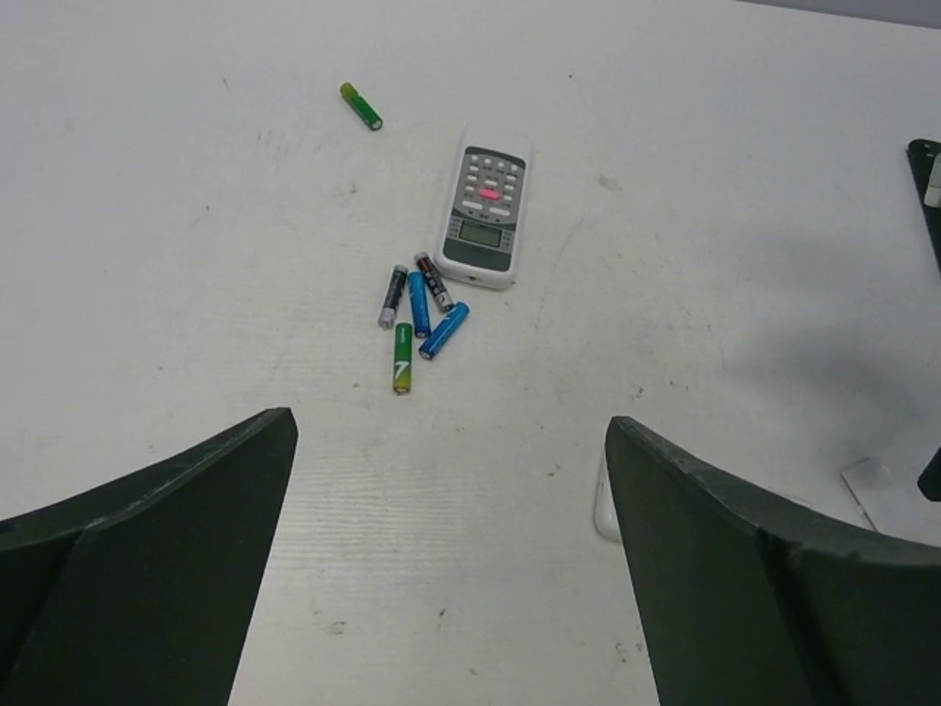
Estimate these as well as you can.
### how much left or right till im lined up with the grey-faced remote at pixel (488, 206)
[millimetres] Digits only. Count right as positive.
16

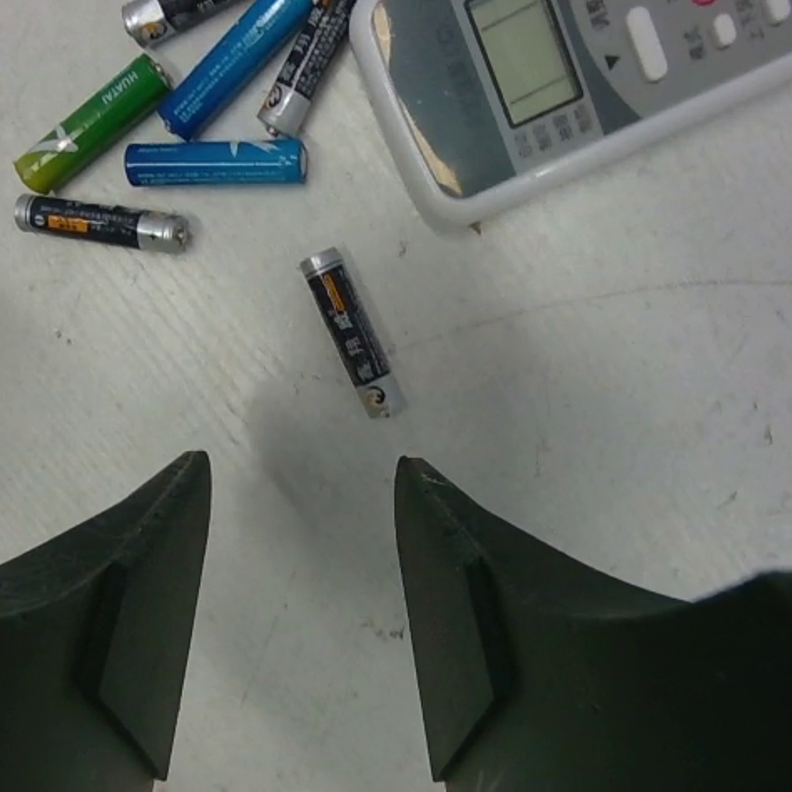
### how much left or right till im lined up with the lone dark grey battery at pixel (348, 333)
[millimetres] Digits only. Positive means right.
11

